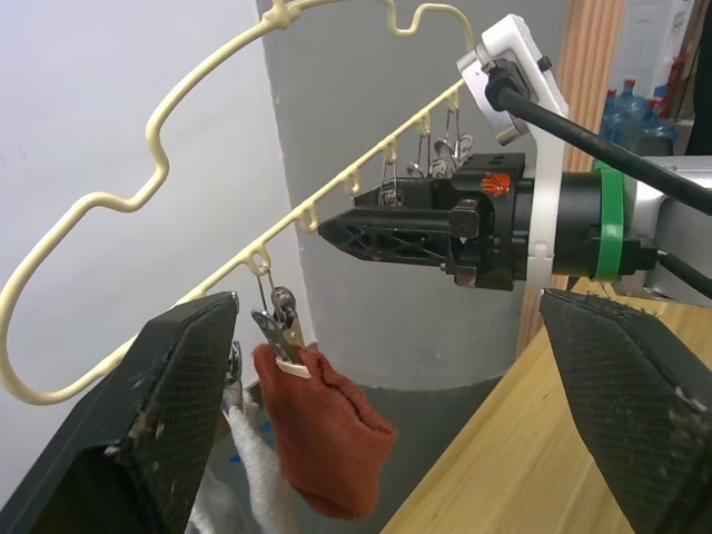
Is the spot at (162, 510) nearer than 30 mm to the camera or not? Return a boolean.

False

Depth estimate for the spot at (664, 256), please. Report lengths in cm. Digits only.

17

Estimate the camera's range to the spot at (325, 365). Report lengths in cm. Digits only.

19

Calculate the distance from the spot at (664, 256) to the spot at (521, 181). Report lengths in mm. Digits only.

62

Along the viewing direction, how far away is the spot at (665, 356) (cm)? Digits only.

7

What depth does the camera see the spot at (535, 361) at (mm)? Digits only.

432

